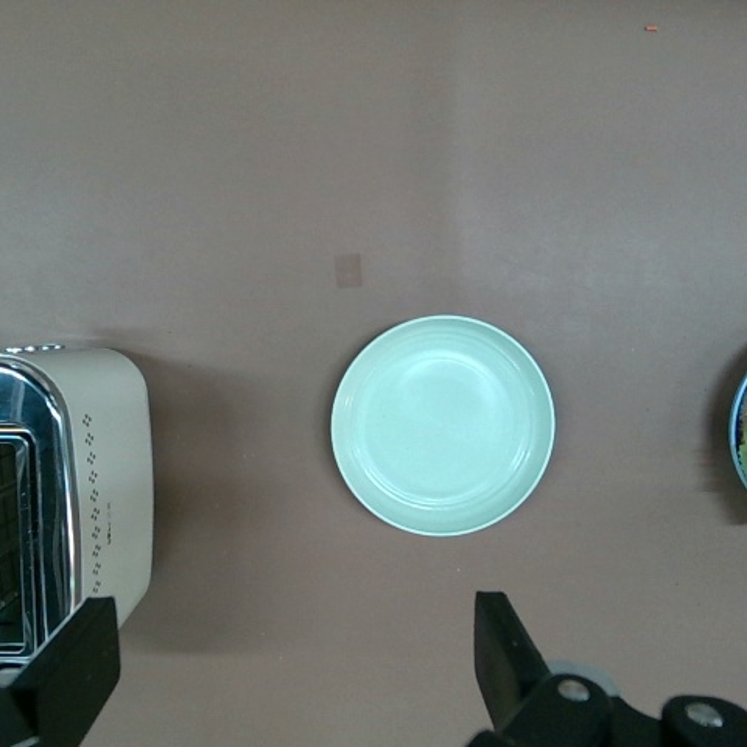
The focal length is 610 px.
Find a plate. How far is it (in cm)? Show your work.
Position in the image: (442, 428)
Endpoints: (332, 426), (554, 426)
Apparent span = 554 − 332 = 222 px
Physical span ≈ 20.0 cm
Distance = focal length × physical span ÷ apparent span = 610 × 20.0 ÷ 222 = 55.0 cm
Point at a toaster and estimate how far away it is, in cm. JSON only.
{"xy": [38, 428], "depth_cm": 37.5}
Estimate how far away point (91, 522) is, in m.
0.410
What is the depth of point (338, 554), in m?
0.571
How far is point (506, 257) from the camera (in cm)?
54.8
